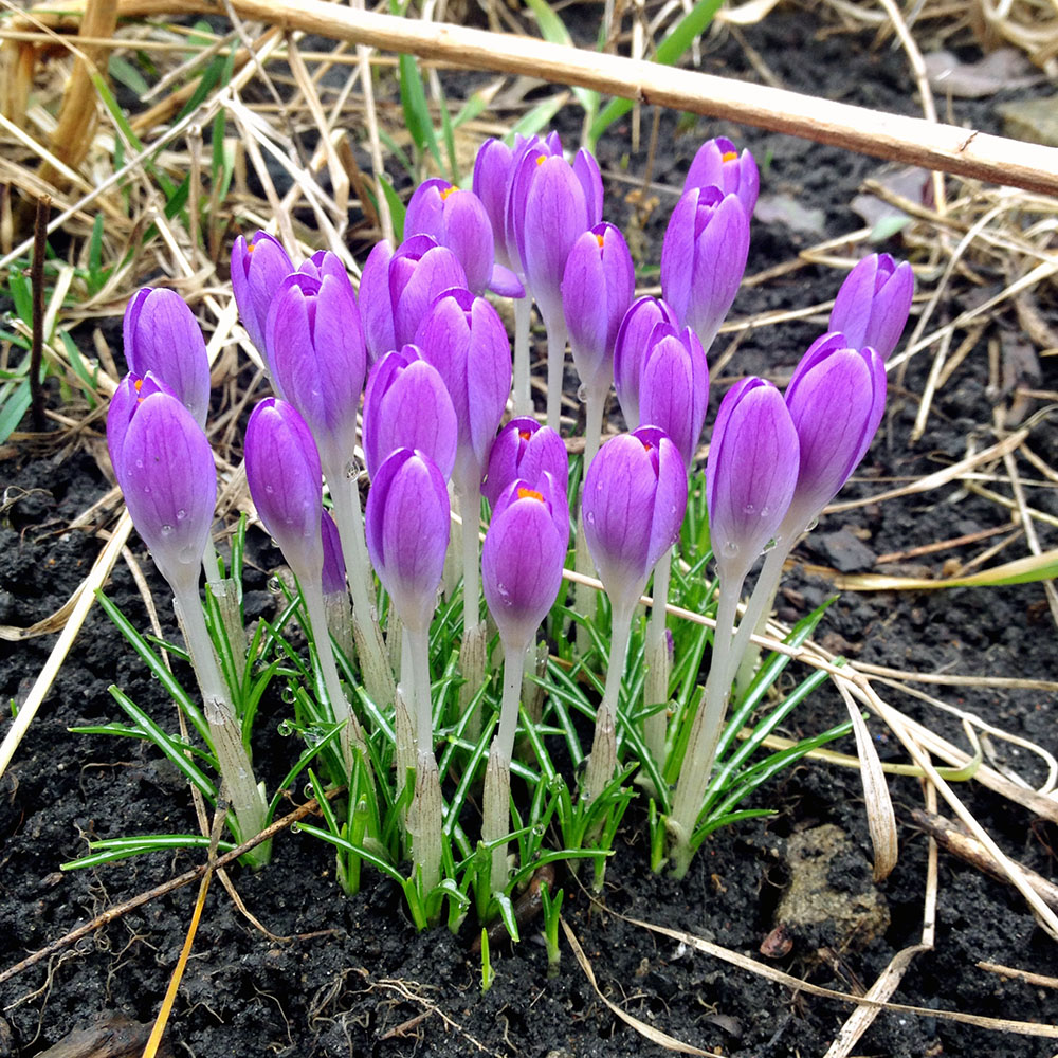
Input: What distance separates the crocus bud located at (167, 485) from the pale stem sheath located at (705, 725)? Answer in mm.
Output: 117
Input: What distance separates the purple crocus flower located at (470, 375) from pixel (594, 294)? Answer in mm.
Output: 36
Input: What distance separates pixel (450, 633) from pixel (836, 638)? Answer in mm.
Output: 122
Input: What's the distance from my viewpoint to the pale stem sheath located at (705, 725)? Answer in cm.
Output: 32.0
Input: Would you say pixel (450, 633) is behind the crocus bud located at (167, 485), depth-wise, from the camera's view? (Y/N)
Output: Y.
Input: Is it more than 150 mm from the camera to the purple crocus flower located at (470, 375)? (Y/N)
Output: Y.
